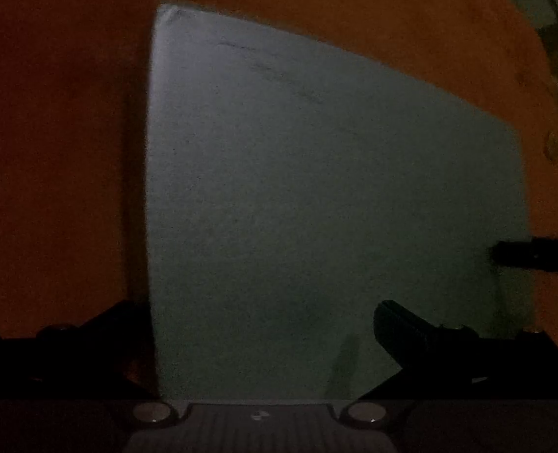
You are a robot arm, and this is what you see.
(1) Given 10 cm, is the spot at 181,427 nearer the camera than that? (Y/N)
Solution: Y
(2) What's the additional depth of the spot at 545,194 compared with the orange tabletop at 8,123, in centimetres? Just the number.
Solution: 29.0
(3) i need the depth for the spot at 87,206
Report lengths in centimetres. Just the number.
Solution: 15.3
